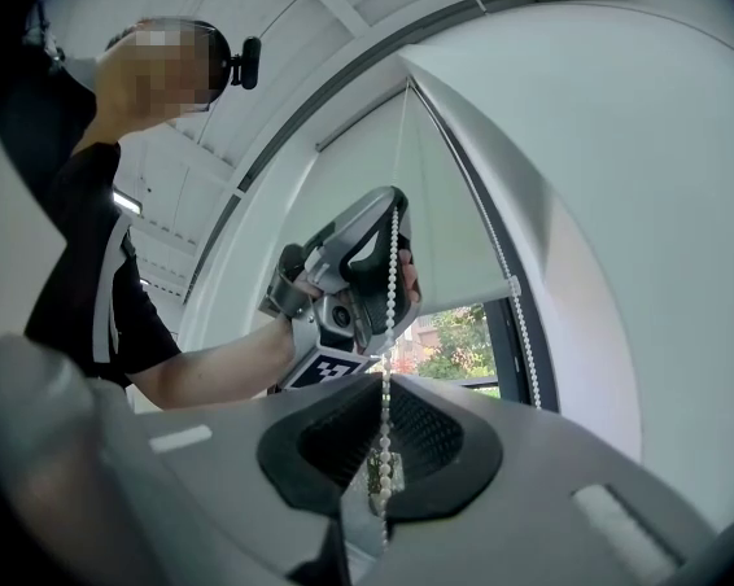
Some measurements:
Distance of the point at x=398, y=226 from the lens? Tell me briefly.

Looks like 0.172 metres.

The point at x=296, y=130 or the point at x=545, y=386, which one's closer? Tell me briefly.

The point at x=545, y=386.

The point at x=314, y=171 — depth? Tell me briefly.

0.949 metres.

